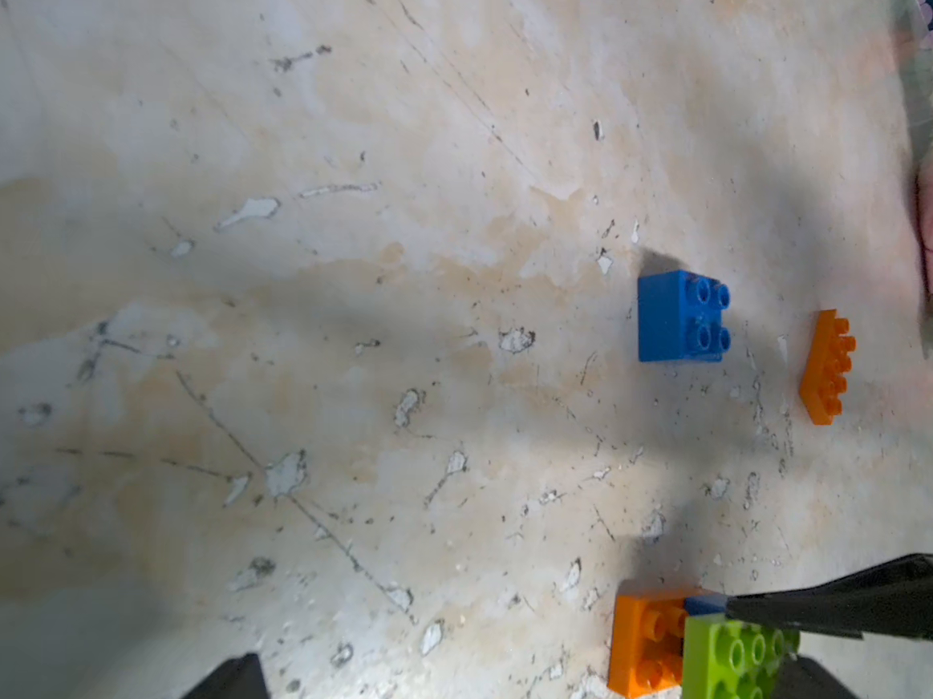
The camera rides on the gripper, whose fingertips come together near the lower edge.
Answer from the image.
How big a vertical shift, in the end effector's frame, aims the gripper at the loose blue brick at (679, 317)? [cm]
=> 1.7 centimeters up
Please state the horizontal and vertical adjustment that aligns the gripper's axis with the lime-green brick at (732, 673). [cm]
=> 6.6 centimeters to the right, 6.8 centimeters down
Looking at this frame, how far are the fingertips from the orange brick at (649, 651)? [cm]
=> around 11.9 centimeters
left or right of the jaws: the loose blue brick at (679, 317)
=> right
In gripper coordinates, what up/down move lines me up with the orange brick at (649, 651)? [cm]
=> 8.4 centimeters down
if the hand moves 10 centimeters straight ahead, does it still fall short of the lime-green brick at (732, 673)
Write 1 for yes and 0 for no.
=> 0
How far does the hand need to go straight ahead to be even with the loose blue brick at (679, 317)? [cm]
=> around 12.7 centimeters
